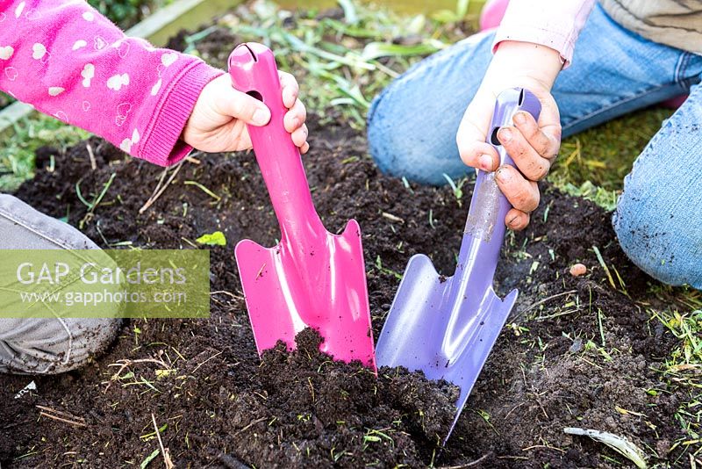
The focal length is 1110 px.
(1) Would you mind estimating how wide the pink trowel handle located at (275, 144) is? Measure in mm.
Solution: Just about 22 mm.
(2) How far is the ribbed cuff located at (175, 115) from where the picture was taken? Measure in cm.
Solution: Its depth is about 64.3 cm.
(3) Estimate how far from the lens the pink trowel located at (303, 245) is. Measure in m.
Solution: The camera is 0.658 m from the pink trowel located at (303, 245).
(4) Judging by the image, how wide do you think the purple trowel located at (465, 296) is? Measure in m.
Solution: It's about 0.065 m across.
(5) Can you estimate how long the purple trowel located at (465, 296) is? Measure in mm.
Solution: I'd say 211 mm.
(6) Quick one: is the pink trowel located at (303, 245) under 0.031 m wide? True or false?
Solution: False
